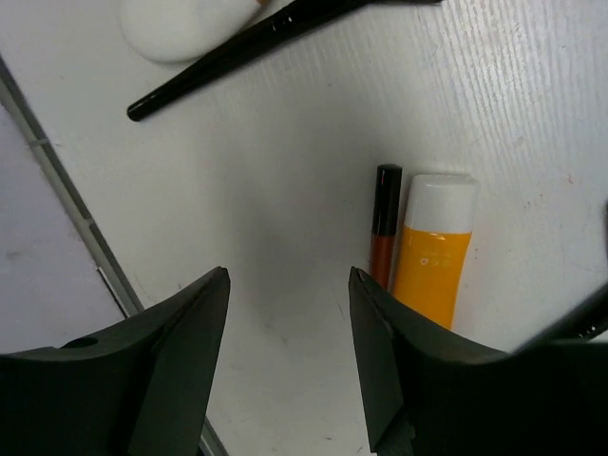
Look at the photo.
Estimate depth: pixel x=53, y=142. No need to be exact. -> 257mm.
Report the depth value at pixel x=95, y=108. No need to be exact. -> 238mm.
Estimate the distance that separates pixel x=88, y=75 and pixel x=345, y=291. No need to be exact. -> 212mm.
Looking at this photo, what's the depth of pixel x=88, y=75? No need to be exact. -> 230mm.
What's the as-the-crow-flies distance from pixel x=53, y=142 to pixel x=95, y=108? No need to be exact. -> 48mm.
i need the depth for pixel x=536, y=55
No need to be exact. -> 170mm.
